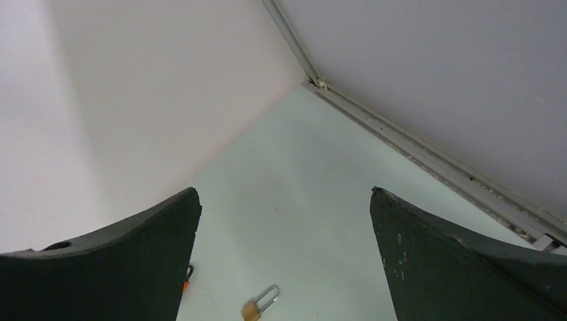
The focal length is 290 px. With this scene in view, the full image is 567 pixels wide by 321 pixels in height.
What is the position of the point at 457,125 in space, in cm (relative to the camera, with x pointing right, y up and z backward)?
(24.6, 5.2, -40.9)

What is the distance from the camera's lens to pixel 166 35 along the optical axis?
2.093ft

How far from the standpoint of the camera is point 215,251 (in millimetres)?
610

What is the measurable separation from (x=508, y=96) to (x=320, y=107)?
442 mm

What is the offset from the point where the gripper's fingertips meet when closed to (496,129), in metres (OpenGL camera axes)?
(0.258, 0.057, -0.199)

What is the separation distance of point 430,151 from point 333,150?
18.5 cm

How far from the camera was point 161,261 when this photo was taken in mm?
103

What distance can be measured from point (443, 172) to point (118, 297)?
48.5cm

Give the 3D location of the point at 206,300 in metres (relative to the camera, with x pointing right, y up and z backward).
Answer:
(-0.151, -0.266, -0.548)

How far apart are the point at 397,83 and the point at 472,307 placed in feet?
1.501

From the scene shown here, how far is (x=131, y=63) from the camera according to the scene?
0.637 meters

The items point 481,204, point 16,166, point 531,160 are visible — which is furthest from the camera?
point 16,166

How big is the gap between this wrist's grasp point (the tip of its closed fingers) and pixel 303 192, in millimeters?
433

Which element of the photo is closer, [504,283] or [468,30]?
[504,283]

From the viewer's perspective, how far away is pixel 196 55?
684mm

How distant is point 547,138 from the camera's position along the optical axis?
0.961 ft

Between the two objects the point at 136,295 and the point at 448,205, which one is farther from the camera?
the point at 448,205

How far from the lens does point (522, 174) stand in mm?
364

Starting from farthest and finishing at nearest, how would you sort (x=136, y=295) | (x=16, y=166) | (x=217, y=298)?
(x=16, y=166), (x=217, y=298), (x=136, y=295)

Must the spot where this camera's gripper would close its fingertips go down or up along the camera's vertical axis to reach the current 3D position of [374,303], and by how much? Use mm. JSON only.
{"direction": "down", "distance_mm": 180}

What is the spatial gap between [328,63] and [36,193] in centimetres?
77.2

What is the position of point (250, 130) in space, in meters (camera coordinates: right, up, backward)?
(-0.099, 0.087, -0.809)

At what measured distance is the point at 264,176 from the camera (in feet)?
2.190

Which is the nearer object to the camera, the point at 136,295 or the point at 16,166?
the point at 136,295

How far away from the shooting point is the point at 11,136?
2.020ft

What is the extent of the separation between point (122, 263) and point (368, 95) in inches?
23.30

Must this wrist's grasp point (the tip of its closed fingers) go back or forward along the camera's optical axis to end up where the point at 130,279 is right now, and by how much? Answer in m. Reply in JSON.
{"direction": "back", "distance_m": 0.067}
